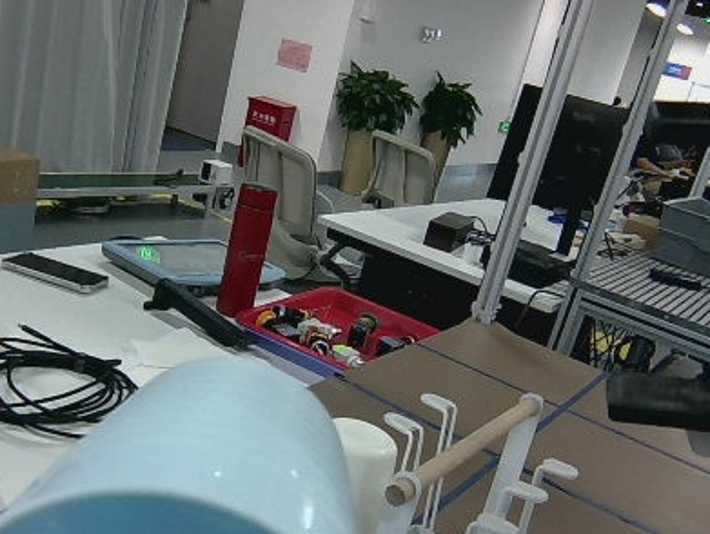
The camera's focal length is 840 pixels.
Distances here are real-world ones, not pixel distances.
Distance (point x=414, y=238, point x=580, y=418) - 113 centimetres
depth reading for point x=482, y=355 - 131 centimetres
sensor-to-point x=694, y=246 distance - 229 centimetres
